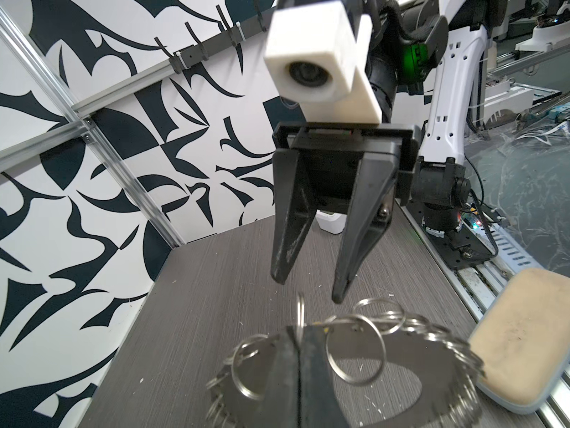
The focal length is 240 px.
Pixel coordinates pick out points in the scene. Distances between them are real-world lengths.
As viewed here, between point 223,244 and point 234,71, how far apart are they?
1.478 ft

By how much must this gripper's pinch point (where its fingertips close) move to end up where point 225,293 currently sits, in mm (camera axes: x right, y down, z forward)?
(-142, 127, 483)

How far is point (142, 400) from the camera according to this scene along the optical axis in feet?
1.512

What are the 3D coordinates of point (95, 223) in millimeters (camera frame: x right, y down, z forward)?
(-491, 21, 649)

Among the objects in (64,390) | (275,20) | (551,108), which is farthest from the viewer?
(551,108)

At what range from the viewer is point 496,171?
0.526 meters

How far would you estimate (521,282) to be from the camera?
30.6 cm

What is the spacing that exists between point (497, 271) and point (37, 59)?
3.448ft

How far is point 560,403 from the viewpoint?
0.824 feet

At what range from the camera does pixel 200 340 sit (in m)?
0.507

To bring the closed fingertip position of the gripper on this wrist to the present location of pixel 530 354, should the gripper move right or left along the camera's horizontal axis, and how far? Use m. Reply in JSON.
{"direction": "right", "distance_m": 0.268}

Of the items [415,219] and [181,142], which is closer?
[415,219]

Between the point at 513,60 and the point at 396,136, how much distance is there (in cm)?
127.7

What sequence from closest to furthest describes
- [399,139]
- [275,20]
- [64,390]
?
[275,20] < [399,139] < [64,390]

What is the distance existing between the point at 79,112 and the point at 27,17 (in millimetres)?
194

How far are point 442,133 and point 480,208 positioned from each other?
14.1 centimetres

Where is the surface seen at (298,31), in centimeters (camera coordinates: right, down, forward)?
(0.5, -6.8, 9.3)

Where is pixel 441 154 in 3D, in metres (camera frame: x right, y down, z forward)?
(0.256, -0.091, 0.373)

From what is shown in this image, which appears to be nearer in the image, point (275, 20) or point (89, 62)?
point (275, 20)

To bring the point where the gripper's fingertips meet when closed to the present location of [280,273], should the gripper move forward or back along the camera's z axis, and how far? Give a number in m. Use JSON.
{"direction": "forward", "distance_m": 0.047}

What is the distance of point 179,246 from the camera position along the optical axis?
0.833m

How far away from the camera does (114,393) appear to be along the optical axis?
1.628ft

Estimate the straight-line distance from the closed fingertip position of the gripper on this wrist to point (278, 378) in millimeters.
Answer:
29

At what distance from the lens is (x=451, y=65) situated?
0.351 meters

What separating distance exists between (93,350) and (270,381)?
693 mm

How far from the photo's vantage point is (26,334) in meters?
0.476

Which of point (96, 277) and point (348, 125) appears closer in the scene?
point (348, 125)
